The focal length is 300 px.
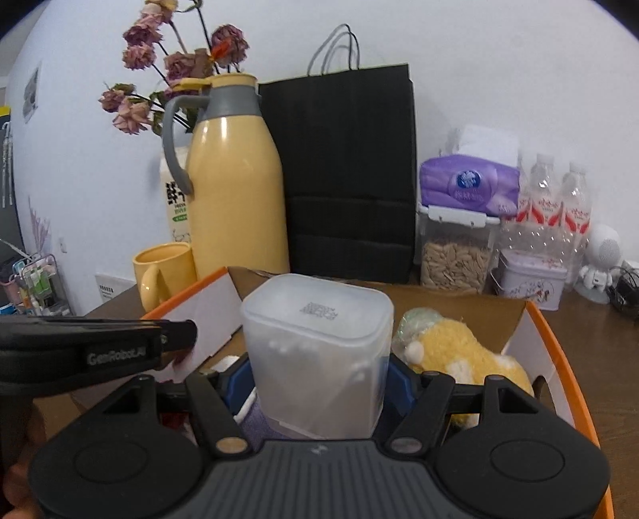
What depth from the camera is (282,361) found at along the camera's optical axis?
111 millimetres

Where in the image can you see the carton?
(177, 196)

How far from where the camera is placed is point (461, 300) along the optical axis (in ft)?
0.824

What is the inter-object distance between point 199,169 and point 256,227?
10.3cm

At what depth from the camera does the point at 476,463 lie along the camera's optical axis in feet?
0.150

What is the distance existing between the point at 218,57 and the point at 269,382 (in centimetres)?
38.4

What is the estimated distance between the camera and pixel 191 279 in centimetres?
39.8

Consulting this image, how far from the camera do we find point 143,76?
1.843 feet

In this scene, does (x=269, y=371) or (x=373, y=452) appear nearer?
(x=373, y=452)

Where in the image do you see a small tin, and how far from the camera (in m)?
[531,279], 0.336 m

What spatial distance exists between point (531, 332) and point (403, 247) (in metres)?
0.235

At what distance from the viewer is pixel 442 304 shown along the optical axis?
259 millimetres

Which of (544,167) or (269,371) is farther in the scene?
(544,167)

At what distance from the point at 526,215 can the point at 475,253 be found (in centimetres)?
14.0

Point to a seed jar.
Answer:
[455, 260]

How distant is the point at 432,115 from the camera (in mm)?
410

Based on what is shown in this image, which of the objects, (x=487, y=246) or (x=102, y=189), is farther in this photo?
(x=102, y=189)

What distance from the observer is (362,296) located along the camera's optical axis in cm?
11.3

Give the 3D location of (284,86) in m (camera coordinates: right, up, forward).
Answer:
(-0.056, 0.318, 0.388)

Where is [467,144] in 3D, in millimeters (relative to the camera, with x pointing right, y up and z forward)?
(212, 207, 354)

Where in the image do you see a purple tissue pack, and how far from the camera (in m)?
(467, 185), 0.321 m

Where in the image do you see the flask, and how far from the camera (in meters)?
[236,191], 0.331 meters
